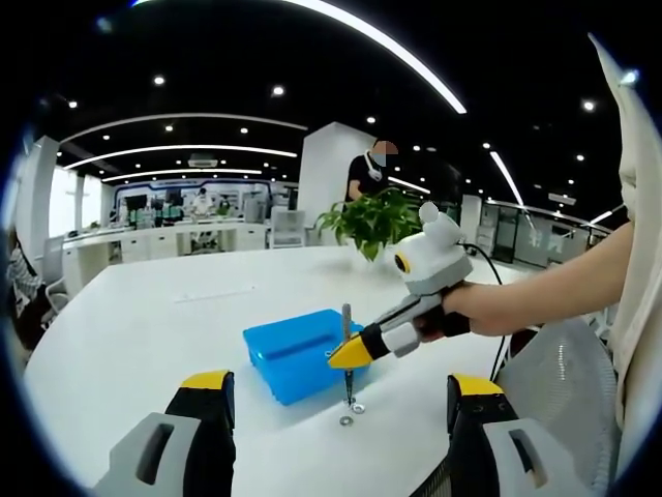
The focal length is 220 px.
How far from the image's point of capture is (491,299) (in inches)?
7.03

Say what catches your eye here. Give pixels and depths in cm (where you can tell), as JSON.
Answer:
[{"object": "table", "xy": [125, 331]}, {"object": "blue container", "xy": [291, 353], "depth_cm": 32.2}]

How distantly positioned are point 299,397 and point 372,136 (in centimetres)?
420.3

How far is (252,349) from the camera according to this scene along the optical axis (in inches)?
9.71

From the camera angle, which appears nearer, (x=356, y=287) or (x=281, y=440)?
(x=281, y=440)

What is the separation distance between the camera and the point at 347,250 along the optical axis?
52.44 inches

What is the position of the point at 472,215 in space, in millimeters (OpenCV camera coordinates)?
(3278, -1393, 4771)

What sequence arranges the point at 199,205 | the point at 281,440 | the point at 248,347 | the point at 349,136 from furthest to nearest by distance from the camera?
the point at 199,205 → the point at 349,136 → the point at 248,347 → the point at 281,440

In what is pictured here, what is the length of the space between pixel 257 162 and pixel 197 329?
5644 millimetres

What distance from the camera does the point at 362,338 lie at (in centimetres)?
20.8

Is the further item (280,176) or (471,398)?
(280,176)

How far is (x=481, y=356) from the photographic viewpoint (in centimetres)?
33.2

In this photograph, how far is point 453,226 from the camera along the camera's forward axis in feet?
0.66

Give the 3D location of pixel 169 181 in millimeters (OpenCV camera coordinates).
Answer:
(-4432, -2251, 3869)

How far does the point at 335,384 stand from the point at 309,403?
0.05m

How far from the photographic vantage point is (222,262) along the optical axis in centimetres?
82.7

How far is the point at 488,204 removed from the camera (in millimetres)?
4610

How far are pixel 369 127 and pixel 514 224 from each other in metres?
4.24
